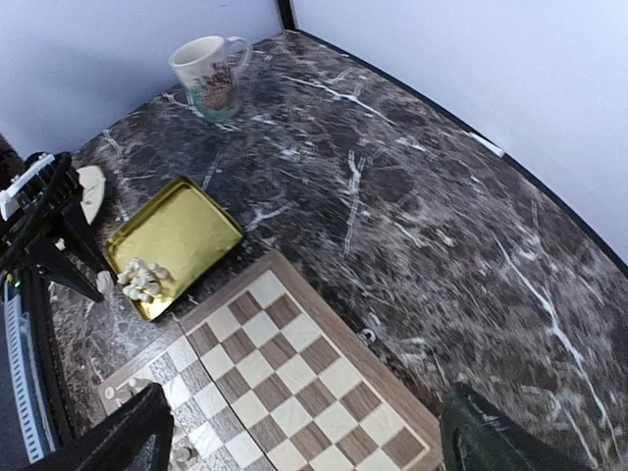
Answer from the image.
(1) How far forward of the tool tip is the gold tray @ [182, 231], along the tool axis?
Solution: Looks like 13.8 inches.
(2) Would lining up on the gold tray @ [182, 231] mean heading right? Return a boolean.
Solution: False
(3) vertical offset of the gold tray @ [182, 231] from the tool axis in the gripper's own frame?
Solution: Move the gripper 4.0 inches down.
